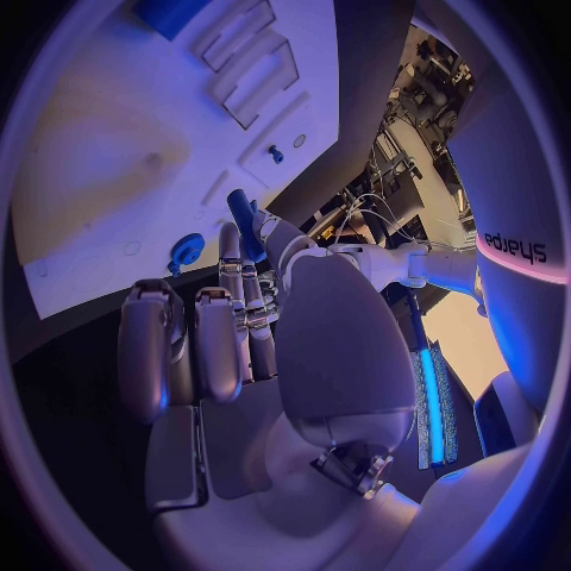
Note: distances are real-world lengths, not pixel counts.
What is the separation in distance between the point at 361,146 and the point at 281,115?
34.1 cm

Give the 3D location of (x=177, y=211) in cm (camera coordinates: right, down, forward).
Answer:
(-13.0, -7.5, 16.9)

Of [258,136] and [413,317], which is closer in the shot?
[258,136]

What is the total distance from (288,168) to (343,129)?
0.446 ft

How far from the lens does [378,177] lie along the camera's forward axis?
44.44 inches

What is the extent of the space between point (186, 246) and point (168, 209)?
0.253 feet

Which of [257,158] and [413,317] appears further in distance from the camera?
[413,317]

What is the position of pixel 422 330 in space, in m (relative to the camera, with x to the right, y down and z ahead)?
(0.611, 0.155, 0.521)

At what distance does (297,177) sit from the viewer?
1.044ft

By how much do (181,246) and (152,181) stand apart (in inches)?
4.57

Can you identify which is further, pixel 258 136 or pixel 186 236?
pixel 186 236

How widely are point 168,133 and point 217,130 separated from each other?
1.89 inches

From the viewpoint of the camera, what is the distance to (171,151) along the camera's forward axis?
0.105 metres

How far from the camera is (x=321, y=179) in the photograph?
404mm

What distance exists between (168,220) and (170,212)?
0.040ft

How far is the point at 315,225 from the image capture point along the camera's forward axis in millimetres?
1640

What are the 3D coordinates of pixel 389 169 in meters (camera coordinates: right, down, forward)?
(0.949, -0.815, 1.075)

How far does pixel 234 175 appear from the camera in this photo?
0.190 m

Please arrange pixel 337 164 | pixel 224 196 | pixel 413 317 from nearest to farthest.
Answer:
1. pixel 224 196
2. pixel 337 164
3. pixel 413 317

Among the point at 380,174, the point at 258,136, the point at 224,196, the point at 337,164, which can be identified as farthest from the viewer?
the point at 380,174

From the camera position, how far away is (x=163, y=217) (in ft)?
0.516

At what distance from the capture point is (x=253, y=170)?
0.658ft

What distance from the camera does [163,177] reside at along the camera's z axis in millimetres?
119
